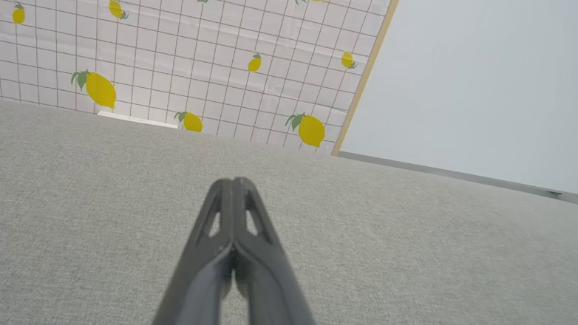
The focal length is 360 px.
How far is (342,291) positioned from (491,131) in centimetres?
121.0

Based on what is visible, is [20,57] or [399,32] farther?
[399,32]

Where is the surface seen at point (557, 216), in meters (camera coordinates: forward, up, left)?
(0.581, -0.077, -0.378)

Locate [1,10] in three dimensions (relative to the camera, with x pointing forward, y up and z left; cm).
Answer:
(73.3, 36.6, 67.7)

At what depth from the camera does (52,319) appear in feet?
0.626

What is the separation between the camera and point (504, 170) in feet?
4.631

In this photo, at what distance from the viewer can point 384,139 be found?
125.3 centimetres

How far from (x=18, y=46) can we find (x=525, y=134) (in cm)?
155.8

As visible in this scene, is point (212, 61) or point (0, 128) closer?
point (0, 128)

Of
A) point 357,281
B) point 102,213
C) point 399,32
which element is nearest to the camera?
point 102,213

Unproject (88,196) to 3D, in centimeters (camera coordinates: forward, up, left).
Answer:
(28.6, -2.9, 17.3)

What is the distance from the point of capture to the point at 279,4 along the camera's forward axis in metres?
0.866

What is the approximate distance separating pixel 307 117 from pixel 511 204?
0.554m

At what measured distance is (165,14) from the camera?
82.0cm

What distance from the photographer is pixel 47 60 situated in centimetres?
80.9

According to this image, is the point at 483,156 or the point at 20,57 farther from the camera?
the point at 483,156

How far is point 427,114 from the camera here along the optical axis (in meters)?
1.233

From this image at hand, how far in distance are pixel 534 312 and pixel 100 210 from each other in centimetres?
38.1

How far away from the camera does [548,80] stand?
1.254 metres

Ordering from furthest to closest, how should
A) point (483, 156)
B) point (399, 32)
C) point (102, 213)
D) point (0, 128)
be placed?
point (483, 156) → point (399, 32) → point (0, 128) → point (102, 213)

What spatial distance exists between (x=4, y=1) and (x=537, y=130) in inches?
63.87

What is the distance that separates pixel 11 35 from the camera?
76.4cm

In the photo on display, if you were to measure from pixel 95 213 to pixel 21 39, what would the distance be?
0.785m
